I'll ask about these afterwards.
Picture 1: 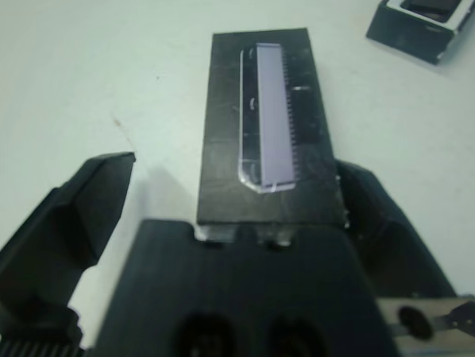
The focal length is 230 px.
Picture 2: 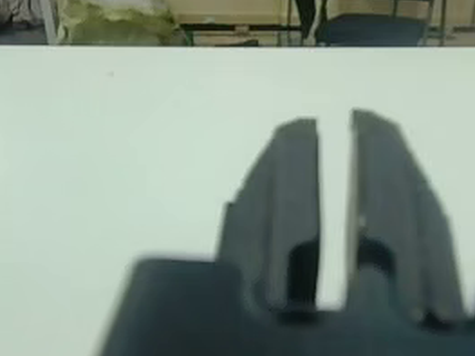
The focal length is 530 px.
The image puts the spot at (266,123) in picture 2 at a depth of 42 centimeters.
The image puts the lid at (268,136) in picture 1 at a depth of 10 centimeters.
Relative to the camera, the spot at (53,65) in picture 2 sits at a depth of 60 centimeters.
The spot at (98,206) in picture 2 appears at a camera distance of 32 centimeters.
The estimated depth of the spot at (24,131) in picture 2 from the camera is 43 centimeters.
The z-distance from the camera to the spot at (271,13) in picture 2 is 256 centimeters.
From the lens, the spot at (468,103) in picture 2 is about 44 centimeters away.
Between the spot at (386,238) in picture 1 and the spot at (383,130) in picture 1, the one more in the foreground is the spot at (386,238) in picture 1.
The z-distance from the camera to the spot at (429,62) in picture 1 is 15 centimeters.
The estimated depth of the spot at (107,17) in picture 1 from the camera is 20 centimeters.
